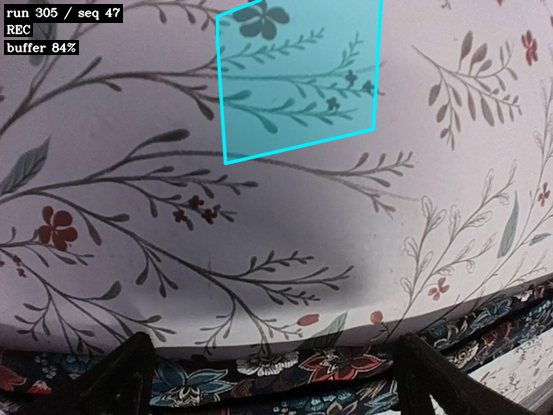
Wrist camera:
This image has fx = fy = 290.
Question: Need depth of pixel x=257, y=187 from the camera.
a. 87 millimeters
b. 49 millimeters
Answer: a

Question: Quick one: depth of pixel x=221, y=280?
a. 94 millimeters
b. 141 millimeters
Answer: a

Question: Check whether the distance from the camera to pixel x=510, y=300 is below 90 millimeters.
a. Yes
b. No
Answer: b

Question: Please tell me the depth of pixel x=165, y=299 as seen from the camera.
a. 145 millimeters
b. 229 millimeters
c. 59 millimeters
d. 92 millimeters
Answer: d

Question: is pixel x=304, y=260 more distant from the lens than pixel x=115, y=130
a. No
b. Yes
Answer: b

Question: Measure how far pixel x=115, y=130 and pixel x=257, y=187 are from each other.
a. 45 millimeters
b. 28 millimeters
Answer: a

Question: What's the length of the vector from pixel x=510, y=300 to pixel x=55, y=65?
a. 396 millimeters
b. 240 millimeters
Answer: b

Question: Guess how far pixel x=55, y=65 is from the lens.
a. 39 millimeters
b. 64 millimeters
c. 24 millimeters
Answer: b

